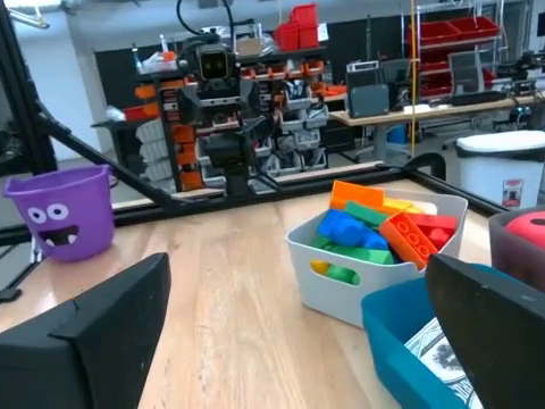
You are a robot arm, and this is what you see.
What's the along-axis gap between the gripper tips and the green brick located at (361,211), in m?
0.288
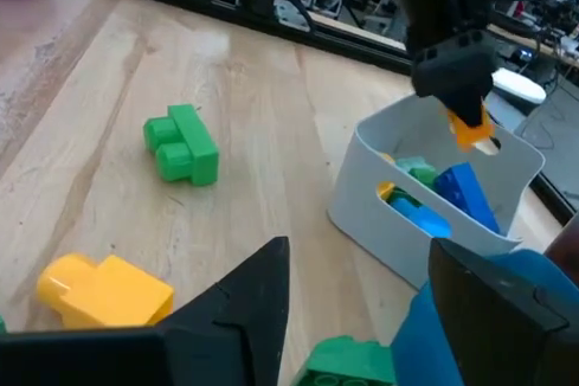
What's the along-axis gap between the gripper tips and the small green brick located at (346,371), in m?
0.047
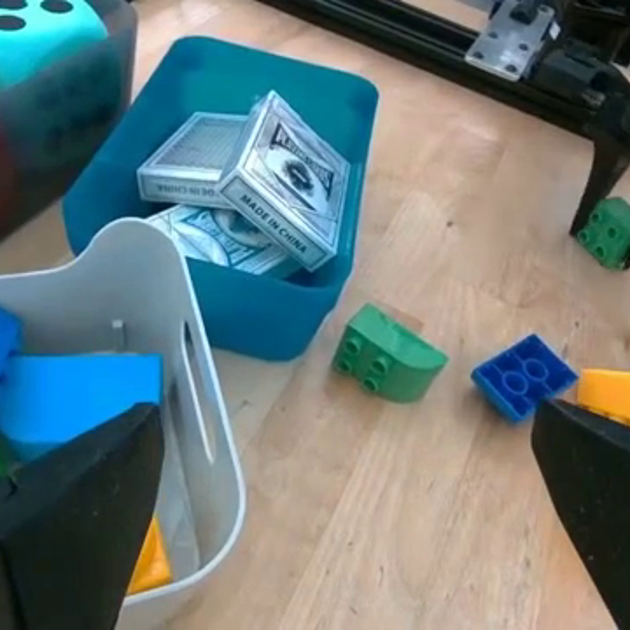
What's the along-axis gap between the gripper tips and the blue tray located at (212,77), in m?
0.290
